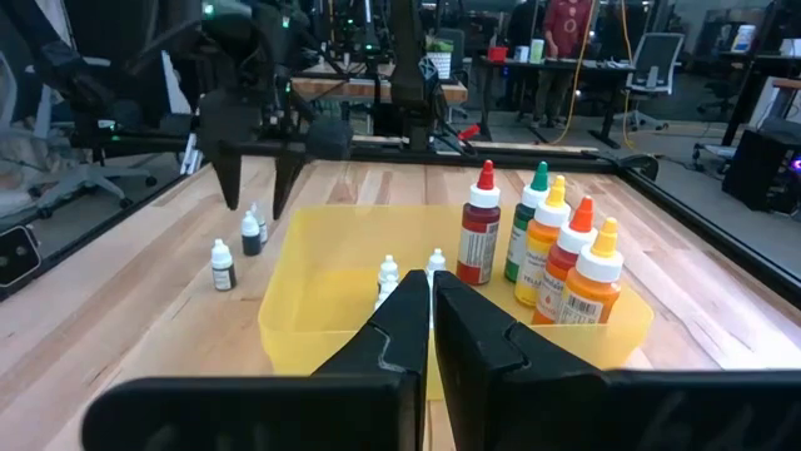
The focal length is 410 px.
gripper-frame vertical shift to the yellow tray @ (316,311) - 5.6 inches down
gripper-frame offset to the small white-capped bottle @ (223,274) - 6.7 inches left; 4.7 inches down; 9.2 inches forward
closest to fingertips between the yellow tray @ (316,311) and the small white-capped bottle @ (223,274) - the yellow tray
